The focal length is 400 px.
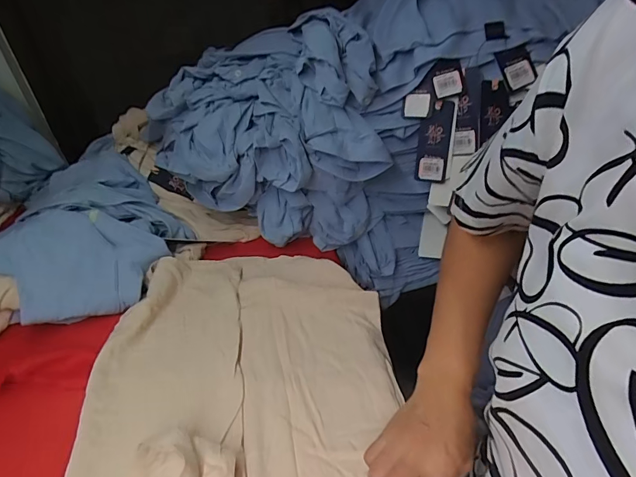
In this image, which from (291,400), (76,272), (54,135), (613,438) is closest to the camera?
(613,438)

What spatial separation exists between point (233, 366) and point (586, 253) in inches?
15.12

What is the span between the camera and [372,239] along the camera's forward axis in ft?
2.277

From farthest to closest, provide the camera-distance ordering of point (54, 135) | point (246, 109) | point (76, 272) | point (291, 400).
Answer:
point (54, 135) → point (246, 109) → point (76, 272) → point (291, 400)

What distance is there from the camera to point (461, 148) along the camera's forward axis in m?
0.580

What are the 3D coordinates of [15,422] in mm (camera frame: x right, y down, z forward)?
(-331, 201, 443)

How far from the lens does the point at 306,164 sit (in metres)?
0.570

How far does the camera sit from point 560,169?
237mm

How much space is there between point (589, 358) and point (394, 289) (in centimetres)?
53.8

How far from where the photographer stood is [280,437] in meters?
0.409

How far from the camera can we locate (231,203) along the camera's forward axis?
63.7 cm

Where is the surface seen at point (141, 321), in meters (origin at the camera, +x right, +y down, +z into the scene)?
(-0.229, 0.108, 0.527)

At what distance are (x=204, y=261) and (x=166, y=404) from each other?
257 mm

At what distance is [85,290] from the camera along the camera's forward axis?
0.542 metres

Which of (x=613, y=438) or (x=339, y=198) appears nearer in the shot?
(x=613, y=438)

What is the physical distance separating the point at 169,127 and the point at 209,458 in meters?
0.523

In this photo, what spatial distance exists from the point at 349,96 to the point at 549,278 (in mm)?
405

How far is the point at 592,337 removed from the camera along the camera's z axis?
0.640 ft

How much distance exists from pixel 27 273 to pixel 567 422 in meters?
0.601

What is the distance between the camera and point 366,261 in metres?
0.690

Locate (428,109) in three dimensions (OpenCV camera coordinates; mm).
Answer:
(155, -181, 567)

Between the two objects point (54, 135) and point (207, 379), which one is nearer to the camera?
point (207, 379)

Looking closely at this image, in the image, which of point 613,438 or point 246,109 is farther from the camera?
point 246,109
